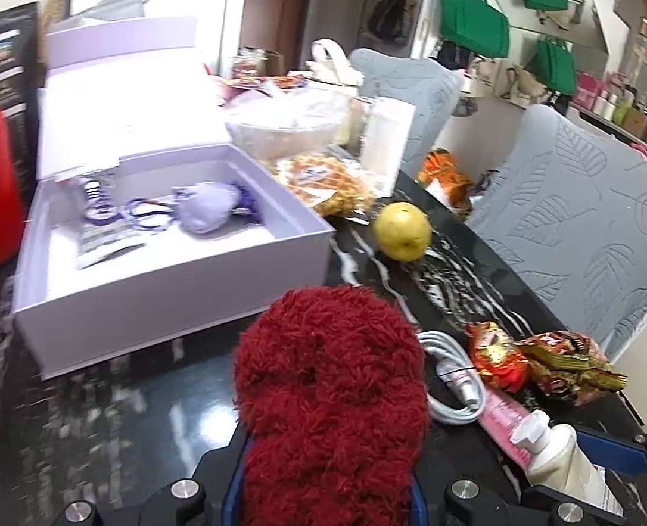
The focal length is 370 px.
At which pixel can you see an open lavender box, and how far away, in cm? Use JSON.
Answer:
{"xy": [168, 243], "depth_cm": 31.5}

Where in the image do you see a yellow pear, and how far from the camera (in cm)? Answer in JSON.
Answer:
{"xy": [401, 232], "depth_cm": 32.2}

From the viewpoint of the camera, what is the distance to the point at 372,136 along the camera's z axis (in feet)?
1.476

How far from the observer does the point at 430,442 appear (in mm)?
194

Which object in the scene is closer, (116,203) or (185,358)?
(185,358)

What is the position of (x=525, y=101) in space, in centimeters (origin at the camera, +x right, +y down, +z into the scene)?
(135.4, -116.1, 205.7)

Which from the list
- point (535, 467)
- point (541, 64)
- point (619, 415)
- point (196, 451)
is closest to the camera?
point (535, 467)

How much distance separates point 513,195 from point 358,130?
1.056ft

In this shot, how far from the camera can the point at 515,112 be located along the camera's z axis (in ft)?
6.519

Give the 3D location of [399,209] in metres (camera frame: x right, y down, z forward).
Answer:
(0.069, -0.050, 0.331)

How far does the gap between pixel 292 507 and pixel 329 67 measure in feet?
1.990

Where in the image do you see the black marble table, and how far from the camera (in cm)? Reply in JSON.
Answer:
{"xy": [96, 434], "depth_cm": 16.1}

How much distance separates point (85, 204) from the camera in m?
0.288

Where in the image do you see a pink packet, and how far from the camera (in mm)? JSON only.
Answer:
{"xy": [501, 416], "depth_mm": 205}

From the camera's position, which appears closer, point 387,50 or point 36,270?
point 36,270

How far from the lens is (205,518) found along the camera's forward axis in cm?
6.3

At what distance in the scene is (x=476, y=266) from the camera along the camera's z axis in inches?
14.81

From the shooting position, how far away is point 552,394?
22.1cm

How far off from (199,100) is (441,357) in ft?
1.312

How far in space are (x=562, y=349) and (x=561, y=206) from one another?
0.447m

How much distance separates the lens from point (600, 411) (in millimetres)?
229

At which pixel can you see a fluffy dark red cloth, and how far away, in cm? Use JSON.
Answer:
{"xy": [329, 446], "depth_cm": 7.7}
